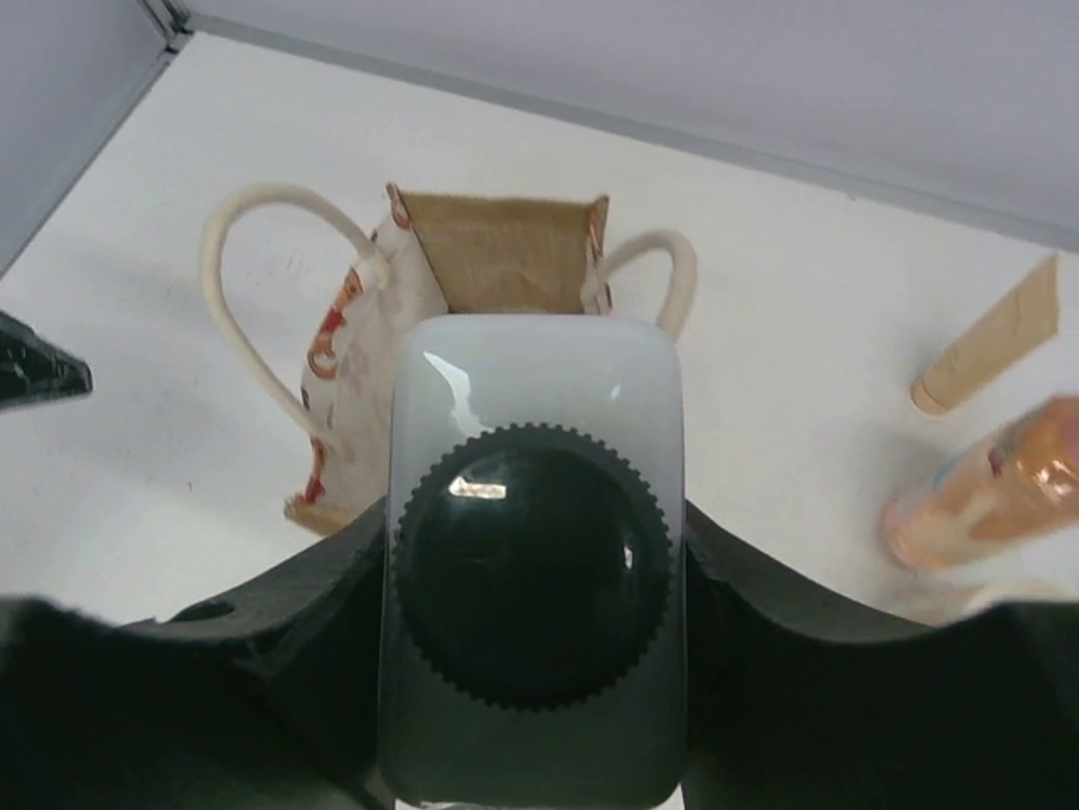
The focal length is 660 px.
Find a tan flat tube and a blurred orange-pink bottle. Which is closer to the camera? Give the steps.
Tan flat tube: at (987, 346), depth ≈ 39.3 cm
Blurred orange-pink bottle: at (995, 490), depth ≈ 31.6 cm
Depths: 31.6 < 39.3
Closer to the camera: blurred orange-pink bottle
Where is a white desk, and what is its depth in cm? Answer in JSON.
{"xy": [793, 304], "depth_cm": 51.4}
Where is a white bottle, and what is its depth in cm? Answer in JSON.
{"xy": [531, 388], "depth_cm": 9.7}
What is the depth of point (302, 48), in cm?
68.0
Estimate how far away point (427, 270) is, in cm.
45.1
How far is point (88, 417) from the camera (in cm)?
53.7
